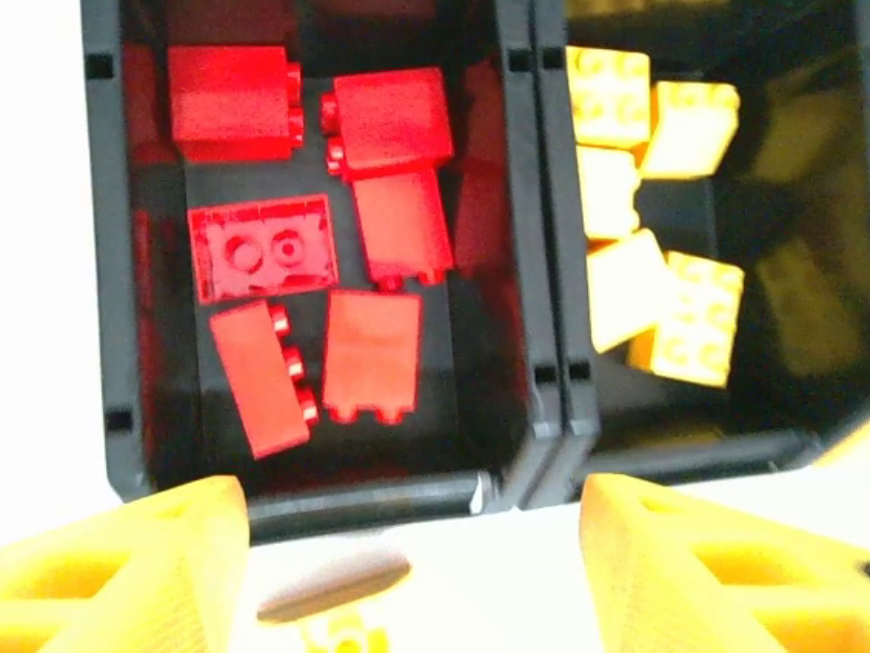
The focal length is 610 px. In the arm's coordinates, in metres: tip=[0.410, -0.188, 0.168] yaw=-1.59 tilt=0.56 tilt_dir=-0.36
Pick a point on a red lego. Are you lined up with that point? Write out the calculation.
Red lego: at (236, 102)
Spot straight below the gripper: (343, 413)
Gap right in the picture ≈ -0.035 m
Gap up in the picture ≈ 0.102 m
Picture right, in the arm's axes = (cos(yaw), sin(yaw)) = (cos(-1.59), sin(-1.59)) = (-0.019, -1.000)
Picture up, in the arm's axes = (-sin(yaw), cos(yaw)) = (1.000, -0.019)
Move = gap right × picture right + gap up × picture up = -0.035 × (-0.019, -1.000) + 0.102 × (1.000, -0.019) = (0.103, 0.033) m
Target = tip + move = (0.410, -0.188) + (0.103, 0.033) = (0.513, -0.155) m
Length of the move = √(0.103² + 0.033²) = 0.108 m
Lined up (within 0.02 m)? 0.108 ≥ 0.02, so no
